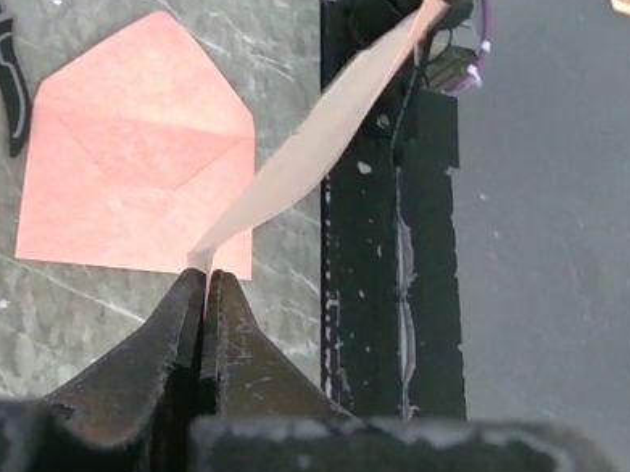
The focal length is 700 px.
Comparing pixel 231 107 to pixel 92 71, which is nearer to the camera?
pixel 92 71

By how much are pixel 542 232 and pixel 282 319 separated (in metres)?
0.256

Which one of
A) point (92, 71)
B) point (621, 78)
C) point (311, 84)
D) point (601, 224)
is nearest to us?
point (92, 71)

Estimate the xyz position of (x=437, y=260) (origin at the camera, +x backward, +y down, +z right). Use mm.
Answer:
(-573, 19, 96)

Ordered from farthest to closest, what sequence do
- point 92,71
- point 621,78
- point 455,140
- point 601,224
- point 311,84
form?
point 621,78, point 601,224, point 455,140, point 311,84, point 92,71

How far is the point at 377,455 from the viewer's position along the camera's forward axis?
3.4 cm

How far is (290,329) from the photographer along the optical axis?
513 mm

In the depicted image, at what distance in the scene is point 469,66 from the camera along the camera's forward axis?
2.054ft

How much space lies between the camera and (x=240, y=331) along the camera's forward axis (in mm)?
107

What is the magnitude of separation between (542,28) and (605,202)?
176 mm

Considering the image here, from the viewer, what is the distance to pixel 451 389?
1.814ft

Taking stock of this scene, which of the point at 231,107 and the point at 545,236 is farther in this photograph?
the point at 545,236

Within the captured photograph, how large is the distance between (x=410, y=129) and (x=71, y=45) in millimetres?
279

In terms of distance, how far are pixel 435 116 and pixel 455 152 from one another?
34 millimetres

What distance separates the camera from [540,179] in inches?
25.22

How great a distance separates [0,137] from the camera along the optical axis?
452mm

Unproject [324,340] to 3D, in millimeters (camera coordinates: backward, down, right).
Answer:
(-523, 77, 6)

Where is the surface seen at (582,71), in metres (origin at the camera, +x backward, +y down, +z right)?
(-0.695, -0.160, 0.257)

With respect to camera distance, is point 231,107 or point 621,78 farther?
point 621,78

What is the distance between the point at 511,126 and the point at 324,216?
21.0 cm

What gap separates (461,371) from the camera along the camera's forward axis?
1.838ft

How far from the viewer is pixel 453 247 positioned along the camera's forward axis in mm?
583

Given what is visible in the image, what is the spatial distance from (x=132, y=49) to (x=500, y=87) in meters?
0.337
